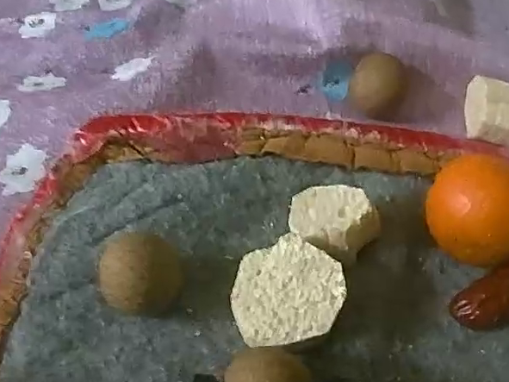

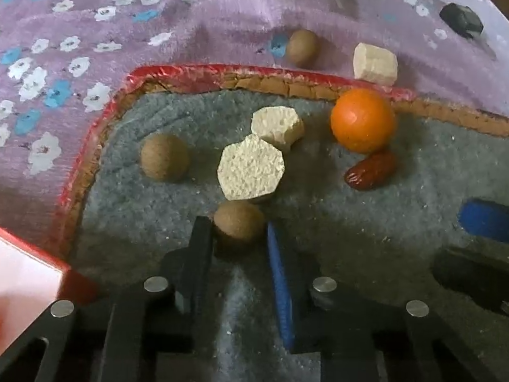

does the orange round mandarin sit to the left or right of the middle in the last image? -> right
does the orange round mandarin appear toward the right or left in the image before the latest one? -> right
